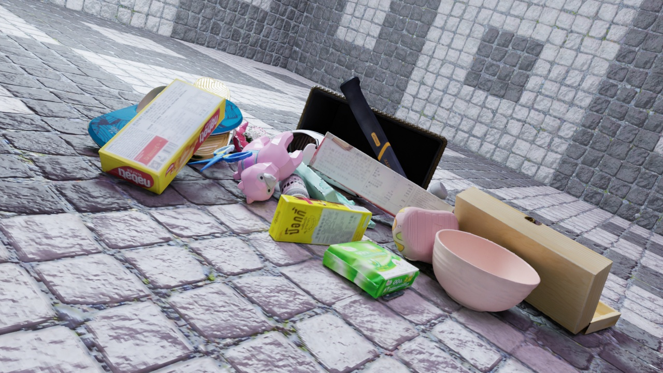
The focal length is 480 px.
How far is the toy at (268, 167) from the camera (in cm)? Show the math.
Edge pixels: (237, 186), (302, 152)
True size ≈ 12.3 cm
Size in the image = sqrt((302 - 237)^2 + (186 - 152)^2) = 73 px
Distance from the camera = focal length * true size / size in the image = 480 * 12.3 / 73 = 80.9 cm
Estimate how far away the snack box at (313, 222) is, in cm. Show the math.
Edge pixels: (273, 217), (365, 231)
True size ≈ 13.4 cm
Size in the image = sqrt((365 - 273)^2 + (231 - 217)^2) = 93 px
Distance from the camera = focal length * true size / size in the image = 480 * 13.4 / 93 = 69.2 cm
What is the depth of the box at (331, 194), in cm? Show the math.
Edge pixels: (296, 168), (370, 228)
True size ≈ 17.5 cm
Size in the image = sqrt((370 - 296)^2 + (228 - 168)^2) = 95 px
Distance from the camera = focal length * true size / size in the image = 480 * 17.5 / 95 = 88.4 cm
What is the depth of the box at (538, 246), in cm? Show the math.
Edge pixels: (458, 225), (620, 314)
True size ≈ 31.0 cm
Size in the image = sqrt((620 - 458)^2 + (314 - 225)^2) = 185 px
Distance from the camera = focal length * true size / size in the image = 480 * 31.0 / 185 = 80.4 cm
